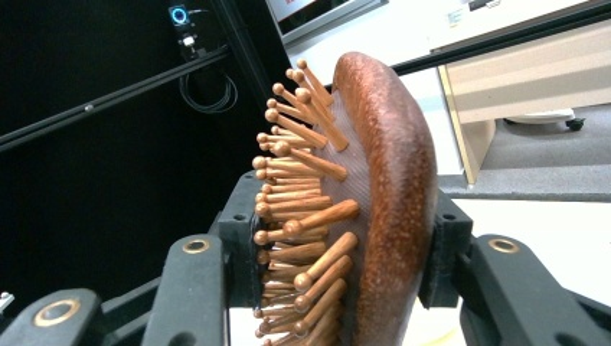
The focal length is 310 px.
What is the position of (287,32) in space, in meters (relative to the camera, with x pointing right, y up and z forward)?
(-0.083, 0.710, 1.570)

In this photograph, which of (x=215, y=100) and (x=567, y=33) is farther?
(x=215, y=100)

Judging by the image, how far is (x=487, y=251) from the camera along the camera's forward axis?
2.90 inches

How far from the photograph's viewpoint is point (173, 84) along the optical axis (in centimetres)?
135.5

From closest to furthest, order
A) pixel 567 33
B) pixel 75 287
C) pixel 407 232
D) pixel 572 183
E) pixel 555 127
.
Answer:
pixel 407 232, pixel 567 33, pixel 75 287, pixel 572 183, pixel 555 127

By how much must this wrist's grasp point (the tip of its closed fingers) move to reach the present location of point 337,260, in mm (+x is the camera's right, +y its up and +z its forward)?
(0, -14, -31)

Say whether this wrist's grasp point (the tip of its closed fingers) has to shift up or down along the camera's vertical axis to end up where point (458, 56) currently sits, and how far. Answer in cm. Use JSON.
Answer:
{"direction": "up", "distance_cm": 36.4}

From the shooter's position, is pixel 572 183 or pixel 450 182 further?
pixel 450 182

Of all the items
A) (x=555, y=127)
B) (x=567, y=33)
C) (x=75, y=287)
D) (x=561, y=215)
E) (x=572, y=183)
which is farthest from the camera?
(x=555, y=127)

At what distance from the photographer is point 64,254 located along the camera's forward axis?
42.87 inches

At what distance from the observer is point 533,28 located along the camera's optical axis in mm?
814

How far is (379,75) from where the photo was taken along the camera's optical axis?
8.2cm

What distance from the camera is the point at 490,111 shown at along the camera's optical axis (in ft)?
4.230

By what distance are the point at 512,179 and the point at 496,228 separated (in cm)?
122.0

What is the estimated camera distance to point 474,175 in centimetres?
150.2

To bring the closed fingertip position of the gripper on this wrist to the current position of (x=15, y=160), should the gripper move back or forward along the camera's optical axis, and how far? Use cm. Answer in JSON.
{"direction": "forward", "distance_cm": 86.5}

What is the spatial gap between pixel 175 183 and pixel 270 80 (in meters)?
0.650

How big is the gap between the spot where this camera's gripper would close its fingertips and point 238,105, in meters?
1.520

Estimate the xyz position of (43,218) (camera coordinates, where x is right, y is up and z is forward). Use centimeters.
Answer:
(-87.4, -15.1, 104.3)

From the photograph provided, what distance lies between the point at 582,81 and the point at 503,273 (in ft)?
4.579

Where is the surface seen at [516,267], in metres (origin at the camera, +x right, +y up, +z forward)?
(0.047, -0.021, 0.068)

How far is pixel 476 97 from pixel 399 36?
0.403m

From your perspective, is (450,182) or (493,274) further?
(450,182)

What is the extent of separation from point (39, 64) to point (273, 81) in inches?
34.25

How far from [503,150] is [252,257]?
1.856m

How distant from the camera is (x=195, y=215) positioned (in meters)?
1.433

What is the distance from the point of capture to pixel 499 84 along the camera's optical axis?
3.977ft
